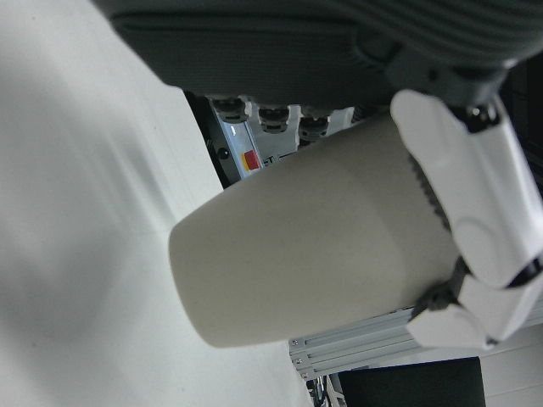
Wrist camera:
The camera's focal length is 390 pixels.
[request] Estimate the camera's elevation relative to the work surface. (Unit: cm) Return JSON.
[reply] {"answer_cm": 12.3}
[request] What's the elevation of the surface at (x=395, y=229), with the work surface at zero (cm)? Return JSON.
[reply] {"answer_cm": 13.7}
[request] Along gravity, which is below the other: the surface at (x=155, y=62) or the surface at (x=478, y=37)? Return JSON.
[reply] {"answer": "surface at (x=155, y=62)"}
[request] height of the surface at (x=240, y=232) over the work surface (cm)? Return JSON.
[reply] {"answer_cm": 9.3}
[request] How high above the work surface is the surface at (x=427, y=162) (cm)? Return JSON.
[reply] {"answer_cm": 14.4}
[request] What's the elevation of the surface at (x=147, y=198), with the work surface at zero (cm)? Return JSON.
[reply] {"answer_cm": 0.0}
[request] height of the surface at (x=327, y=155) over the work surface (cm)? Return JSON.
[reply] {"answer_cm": 12.6}
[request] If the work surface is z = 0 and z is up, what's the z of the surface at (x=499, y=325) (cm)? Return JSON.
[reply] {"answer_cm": 15.1}
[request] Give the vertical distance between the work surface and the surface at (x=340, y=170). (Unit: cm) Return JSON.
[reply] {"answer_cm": 12.8}
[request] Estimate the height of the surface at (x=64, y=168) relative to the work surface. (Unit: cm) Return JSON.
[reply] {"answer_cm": 0.0}
